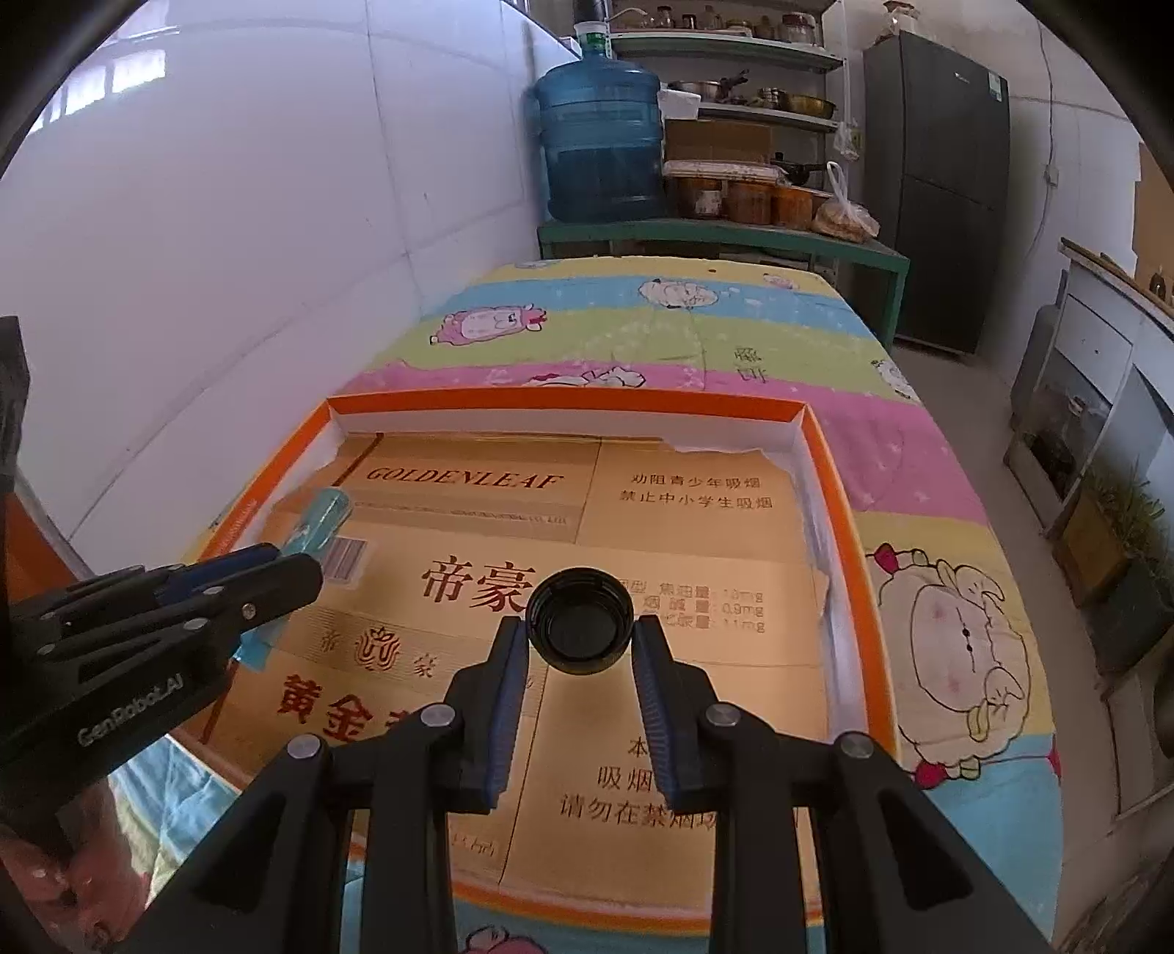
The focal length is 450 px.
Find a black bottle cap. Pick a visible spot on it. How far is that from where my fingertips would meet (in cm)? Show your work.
Where the fingertips would meet: pixel (586, 637), depth ≈ 12.9 cm
Black bottle cap: pixel (582, 624), depth ≈ 12.3 cm
Ahead = object depth - fingertip depth = 12.3 - 12.9 = -0.6 cm
Right of the fingertips ≈ -0.1 cm
Down from the fingertips ≈ -0.5 cm
Straight-line distance = √(ahead² + right² + down²) = √((-0.6)² + (-0.1)² + (-0.5)²) = 0.8 cm
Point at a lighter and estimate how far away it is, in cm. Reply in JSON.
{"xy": [320, 518], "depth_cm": 15.9}
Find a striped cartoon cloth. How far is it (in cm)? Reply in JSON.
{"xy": [661, 323], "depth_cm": 38.4}
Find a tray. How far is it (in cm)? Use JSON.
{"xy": [566, 402], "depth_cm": 24.5}
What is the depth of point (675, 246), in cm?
95.5
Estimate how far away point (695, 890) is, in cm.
9.9
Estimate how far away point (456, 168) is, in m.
0.483
